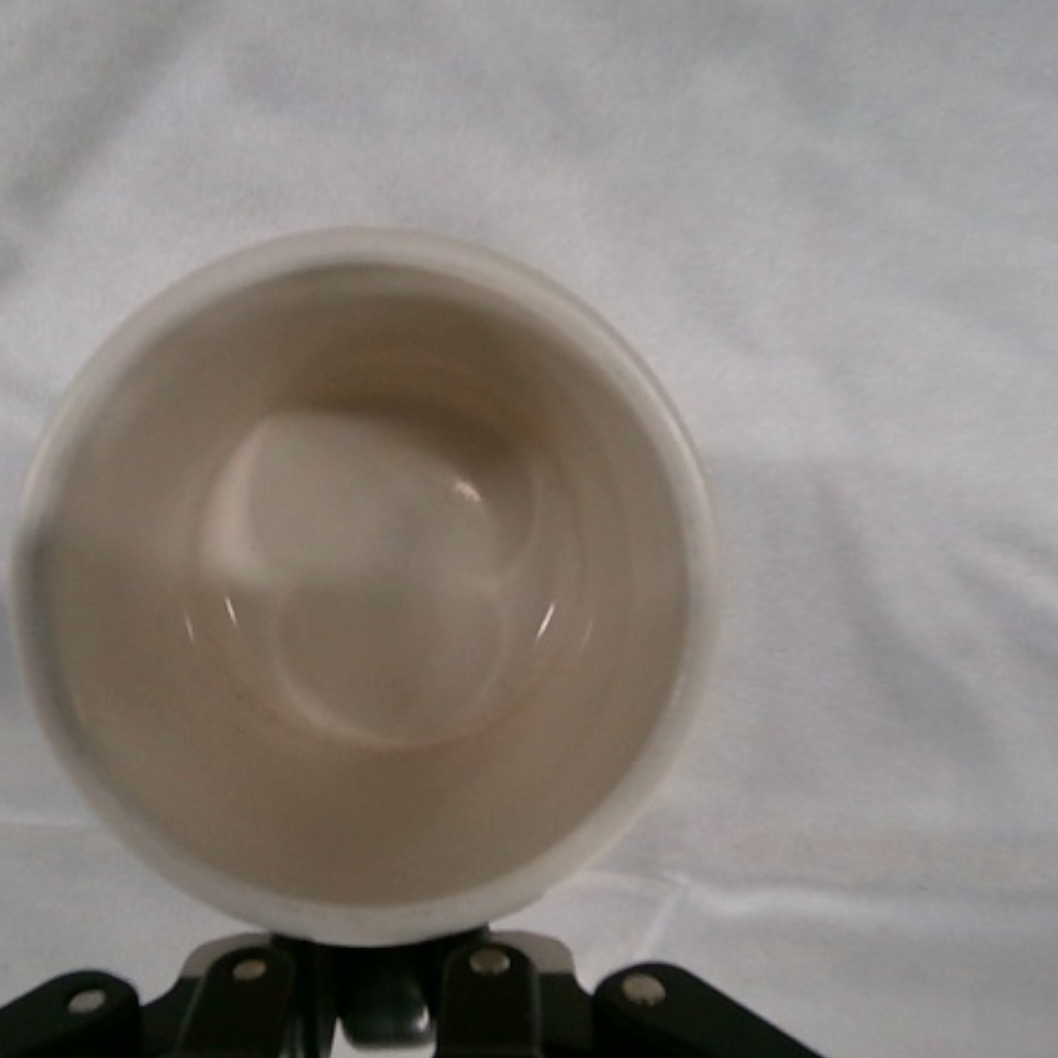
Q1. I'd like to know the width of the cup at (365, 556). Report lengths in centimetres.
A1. Roughly 13 cm

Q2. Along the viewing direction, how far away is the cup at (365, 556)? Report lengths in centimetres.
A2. Roughly 18 cm

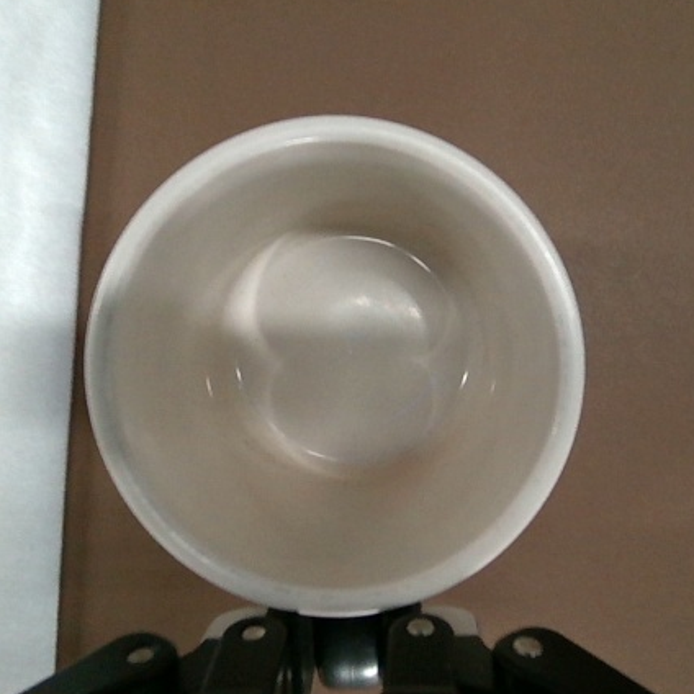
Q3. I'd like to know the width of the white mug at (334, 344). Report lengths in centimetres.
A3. Roughly 10 cm

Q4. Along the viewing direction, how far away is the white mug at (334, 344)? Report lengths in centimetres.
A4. Roughly 18 cm

